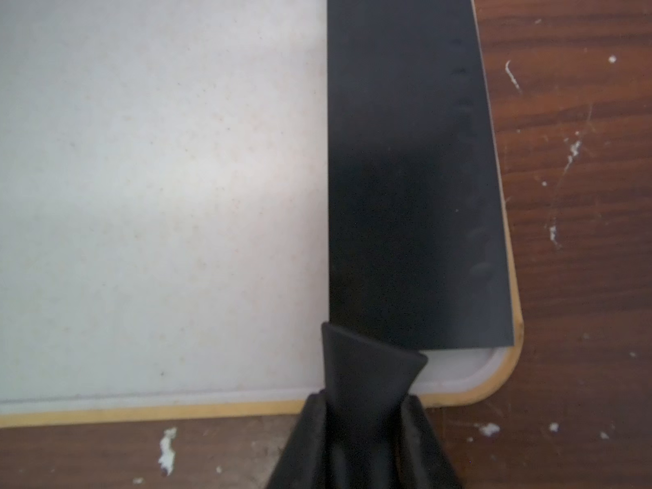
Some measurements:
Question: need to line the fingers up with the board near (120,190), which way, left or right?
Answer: Left

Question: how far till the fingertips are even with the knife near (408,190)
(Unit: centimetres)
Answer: Approximately 4.3 cm

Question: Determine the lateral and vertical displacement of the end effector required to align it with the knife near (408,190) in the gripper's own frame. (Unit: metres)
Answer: Right by 0.022 m; up by 0.058 m

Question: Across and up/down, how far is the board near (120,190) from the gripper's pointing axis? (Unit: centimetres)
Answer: Left by 10.2 cm; up by 5.4 cm

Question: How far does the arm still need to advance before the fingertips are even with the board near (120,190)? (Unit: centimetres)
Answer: Approximately 5.4 cm

